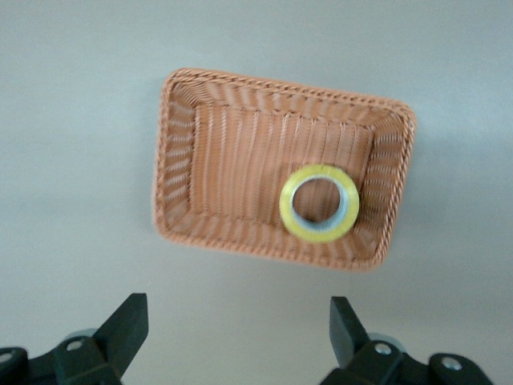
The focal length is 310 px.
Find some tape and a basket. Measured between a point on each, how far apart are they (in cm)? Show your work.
Tape: at (329, 230), depth ≈ 45.2 cm
Basket: at (236, 132), depth ≈ 48.1 cm
Difference across the image ≈ 20.2 cm
Depth difference = 48.1 − 45.2 = 2.9 cm
Distance = √(difference across the image² + depth difference²) = √(20.2² + 2.9²) = 20.4 cm
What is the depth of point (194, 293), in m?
0.54
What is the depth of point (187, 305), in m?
0.55
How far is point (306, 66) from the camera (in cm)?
46.0
